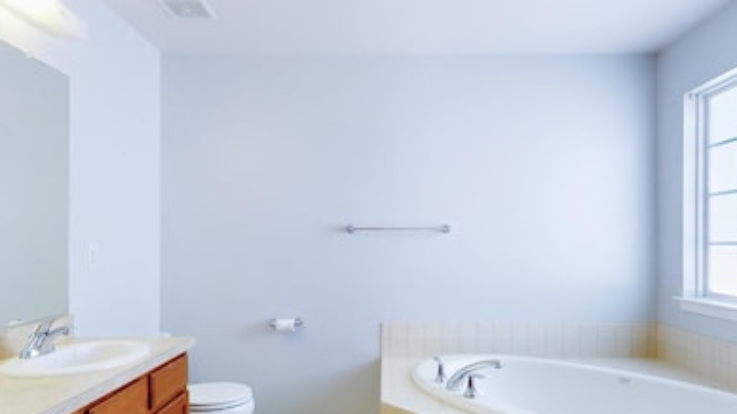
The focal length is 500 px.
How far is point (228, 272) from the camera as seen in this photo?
311 centimetres

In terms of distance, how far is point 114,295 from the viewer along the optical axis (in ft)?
8.48

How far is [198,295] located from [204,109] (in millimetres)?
1136

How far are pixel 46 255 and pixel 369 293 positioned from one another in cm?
163

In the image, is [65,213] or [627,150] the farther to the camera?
[627,150]

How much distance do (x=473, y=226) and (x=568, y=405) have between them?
3.80 feet

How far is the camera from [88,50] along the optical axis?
249 cm

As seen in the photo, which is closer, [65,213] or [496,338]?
[65,213]

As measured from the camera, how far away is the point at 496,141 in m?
3.04

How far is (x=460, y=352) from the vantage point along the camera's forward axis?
2.93 m

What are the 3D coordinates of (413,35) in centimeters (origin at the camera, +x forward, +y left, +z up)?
(284, -26, 94)

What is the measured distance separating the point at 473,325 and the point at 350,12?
6.21ft

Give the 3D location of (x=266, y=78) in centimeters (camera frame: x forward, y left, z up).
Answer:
(318, 60, 77)

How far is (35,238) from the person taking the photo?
2046 millimetres

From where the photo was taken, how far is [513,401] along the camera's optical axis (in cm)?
262

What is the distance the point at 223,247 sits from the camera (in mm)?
3121

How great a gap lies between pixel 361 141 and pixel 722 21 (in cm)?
199

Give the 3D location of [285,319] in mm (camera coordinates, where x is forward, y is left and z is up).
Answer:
(3030, 490, -699)

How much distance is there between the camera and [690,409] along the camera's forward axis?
2133 mm

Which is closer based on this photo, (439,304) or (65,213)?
(65,213)

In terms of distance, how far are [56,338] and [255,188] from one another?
1.37 m
